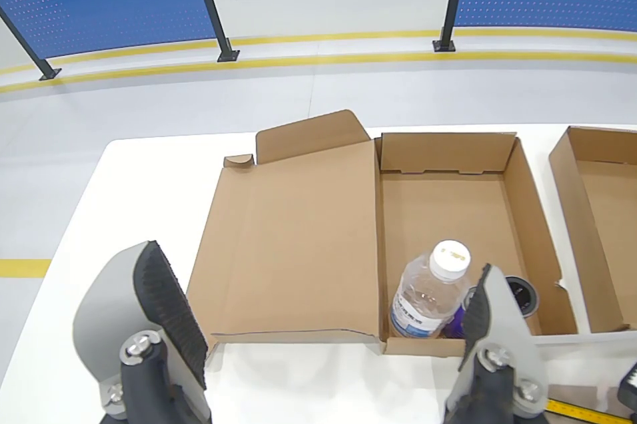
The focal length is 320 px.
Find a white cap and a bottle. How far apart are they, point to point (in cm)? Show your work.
White cap: at (451, 258), depth ≈ 26.1 cm
Bottle: at (433, 285), depth ≈ 28.6 cm
Gap across the image ≈ 2.5 cm
Depth gap = 28.6 - 26.1 = 2.5 cm
Straight-line distance = sqrt(gap across the image^2 + depth gap^2) = sqrt(2.5^2 + 2.5^2) = 3.5 cm
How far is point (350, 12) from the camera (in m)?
2.003
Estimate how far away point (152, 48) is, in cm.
227.4
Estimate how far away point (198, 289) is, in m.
0.446
